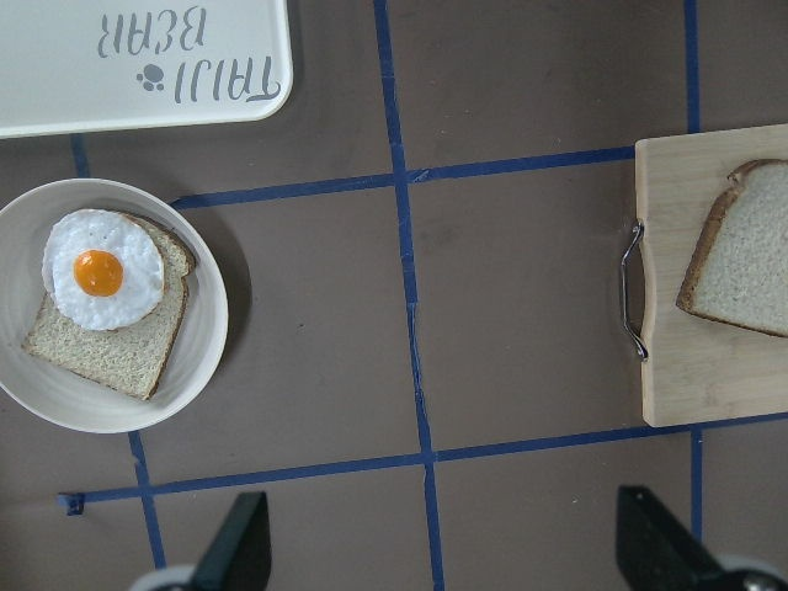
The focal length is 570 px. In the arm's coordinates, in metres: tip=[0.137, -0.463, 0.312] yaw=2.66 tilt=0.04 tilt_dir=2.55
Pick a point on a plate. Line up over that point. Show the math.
Plate: pixel (53, 393)
Where the gripper would land: (398, 322)
Gap right in the picture ≈ -0.279 m
Gap up in the picture ≈ -0.047 m
Picture right, in the arm's axes = (cos(yaw), sin(yaw)) = (cos(2.66), sin(2.66)) = (-0.886, 0.463)
Picture up, in the arm's axes = (-sin(yaw), cos(yaw)) = (-0.463, -0.886)
Move = gap right * picture right + gap up * picture up = -0.279 * (-0.886, 0.463) + (-0.047) * (-0.463, -0.886) = (0.269, -0.088) m
Goal = tip + move = (0.137, -0.463) + (0.269, -0.088) = (0.406, -0.551) m
Distance to move = sqrt(0.269^2 + (-0.088)^2) = 0.283 m
Lined up already (within 0.02 m)? 0.283 >= 0.02, so no
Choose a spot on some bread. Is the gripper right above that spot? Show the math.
Bread: pixel (734, 283)
Where the gripper would land: (398, 322)
Gap right in the picture ≈ 0.265 m
Gap up in the picture ≈ 0.027 m
Picture right, in the arm's axes = (cos(yaw), sin(yaw)) = (cos(2.66), sin(2.66)) = (-0.886, 0.463)
Picture up, in the arm's axes = (-sin(yaw), cos(yaw)) = (-0.463, -0.886)
Move = gap right * picture right + gap up * picture up = 0.265 * (-0.886, 0.463) + 0.027 * (-0.463, -0.886) = (-0.247, 0.099) m
Goal = tip + move = (0.137, -0.463) + (-0.247, 0.099) = (-0.110, -0.364) m
Distance to move = sqrt((-0.247)^2 + 0.099^2) = 0.266 m
Lined up (within 0.02 m)? 0.266 >= 0.02, so no
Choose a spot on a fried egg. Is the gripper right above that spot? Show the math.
Fried egg: pixel (102, 270)
Where the gripper would land: (398, 322)
Gap right in the picture ≈ -0.221 m
Gap up in the picture ≈ 0.052 m
Picture right, in the arm's axes = (cos(yaw), sin(yaw)) = (cos(2.66), sin(2.66)) = (-0.886, 0.463)
Picture up, in the arm's axes = (-sin(yaw), cos(yaw)) = (-0.463, -0.886)
Move = gap right * picture right + gap up * picture up = -0.221 * (-0.886, 0.463) + 0.052 * (-0.463, -0.886) = (0.172, -0.148) m
Goal = tip + move = (0.137, -0.463) + (0.172, -0.148) = (0.309, -0.611) m
Distance to move = sqrt(0.172^2 + (-0.148)^2) = 0.227 m
Lined up (within 0.02 m)? 0.227 >= 0.02, so no
